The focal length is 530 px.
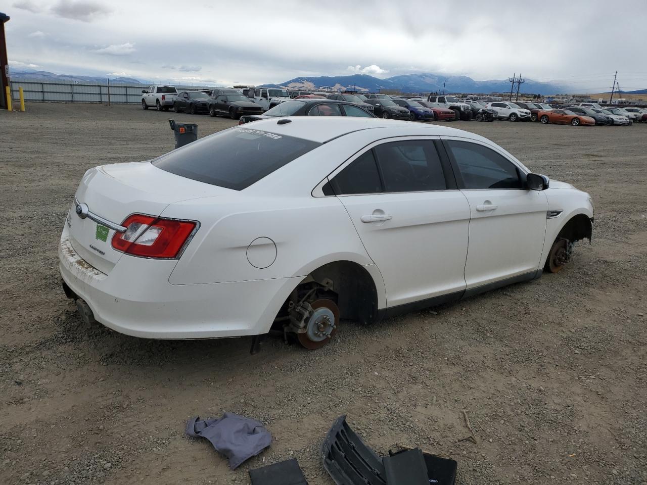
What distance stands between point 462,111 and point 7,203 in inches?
1309

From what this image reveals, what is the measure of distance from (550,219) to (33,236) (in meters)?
5.33

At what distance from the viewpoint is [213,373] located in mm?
3352

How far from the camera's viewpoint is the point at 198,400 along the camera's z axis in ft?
10.1

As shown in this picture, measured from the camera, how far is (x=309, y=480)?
2531mm

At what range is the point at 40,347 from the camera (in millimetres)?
3500

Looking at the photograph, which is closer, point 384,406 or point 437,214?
point 384,406

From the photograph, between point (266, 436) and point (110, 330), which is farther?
point (110, 330)

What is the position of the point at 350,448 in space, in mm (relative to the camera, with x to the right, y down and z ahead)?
(133, 1016, 2629)

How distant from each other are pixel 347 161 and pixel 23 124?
64.7 ft

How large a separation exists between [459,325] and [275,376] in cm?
166

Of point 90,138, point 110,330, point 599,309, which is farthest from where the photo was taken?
point 90,138

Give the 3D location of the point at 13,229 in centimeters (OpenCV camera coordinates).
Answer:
(-353, -15, 606)

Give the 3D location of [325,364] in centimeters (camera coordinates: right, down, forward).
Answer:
(1, 81, 353)

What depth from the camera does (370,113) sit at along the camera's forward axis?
1534 cm

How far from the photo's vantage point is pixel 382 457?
2635mm

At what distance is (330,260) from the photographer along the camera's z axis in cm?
331

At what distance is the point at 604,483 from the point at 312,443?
1.45 m

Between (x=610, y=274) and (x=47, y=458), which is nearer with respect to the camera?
(x=47, y=458)

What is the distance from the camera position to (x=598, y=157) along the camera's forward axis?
658 inches

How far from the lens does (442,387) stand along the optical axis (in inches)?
132

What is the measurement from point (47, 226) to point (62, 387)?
3.76 metres

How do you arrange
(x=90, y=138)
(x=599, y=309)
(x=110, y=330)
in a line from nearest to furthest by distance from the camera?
1. (x=110, y=330)
2. (x=599, y=309)
3. (x=90, y=138)
